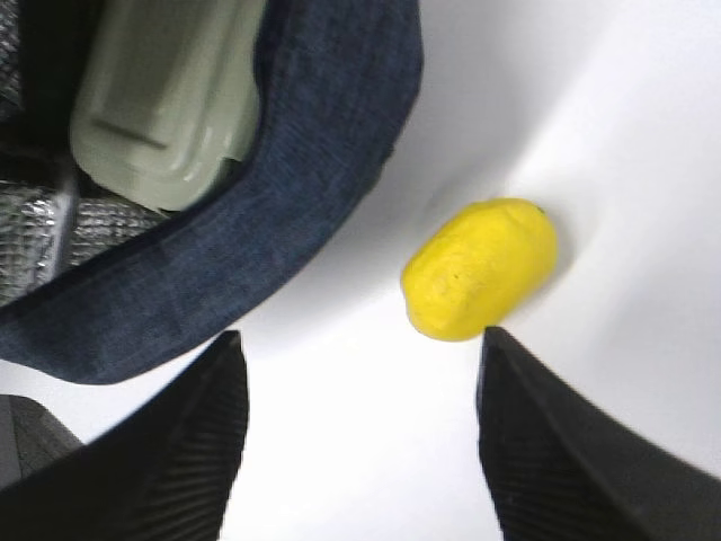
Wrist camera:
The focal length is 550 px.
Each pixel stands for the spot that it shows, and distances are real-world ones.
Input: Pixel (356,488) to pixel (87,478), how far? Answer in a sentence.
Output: It comes to 23.5 centimeters.
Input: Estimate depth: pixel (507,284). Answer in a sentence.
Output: It's 20.9 centimeters away.
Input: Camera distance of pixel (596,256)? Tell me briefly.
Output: About 23.4 centimeters from the camera.
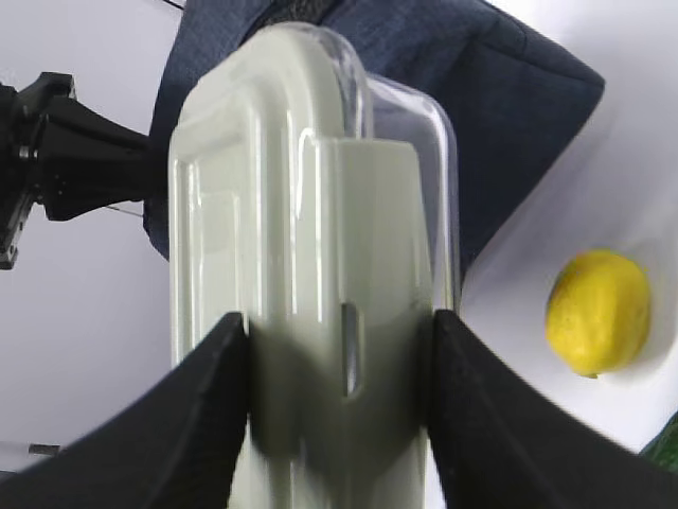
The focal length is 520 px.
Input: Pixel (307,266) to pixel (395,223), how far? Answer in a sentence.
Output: It comes to 2.0 centimeters.
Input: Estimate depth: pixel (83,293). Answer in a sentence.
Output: It's 89.3 centimeters away.
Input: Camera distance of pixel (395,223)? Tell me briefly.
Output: About 10.3 centimeters from the camera.
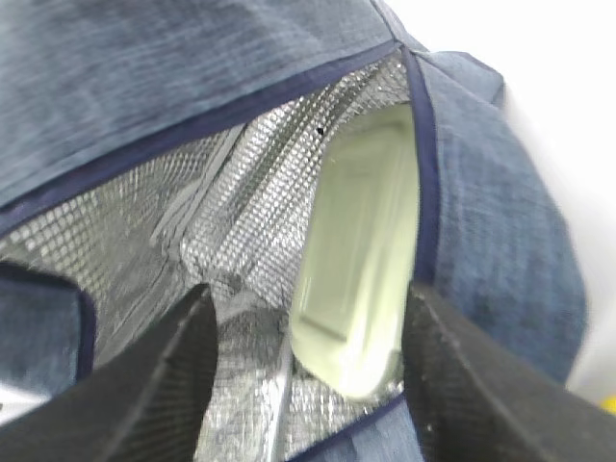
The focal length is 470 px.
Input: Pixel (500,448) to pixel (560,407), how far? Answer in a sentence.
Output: It comes to 1.2 centimeters.
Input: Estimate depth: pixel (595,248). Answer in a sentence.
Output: It's 19.1 centimeters away.
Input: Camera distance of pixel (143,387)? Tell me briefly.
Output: About 7.5 centimeters from the camera.
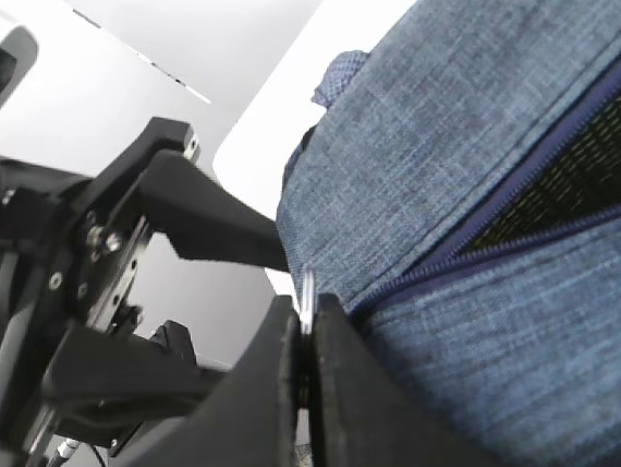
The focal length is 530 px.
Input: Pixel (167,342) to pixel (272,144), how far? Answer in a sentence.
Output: It comes to 25.4 centimeters.
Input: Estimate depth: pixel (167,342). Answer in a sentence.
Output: It's 51.8 centimeters away.
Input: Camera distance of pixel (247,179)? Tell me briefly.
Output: About 63.4 centimeters from the camera.
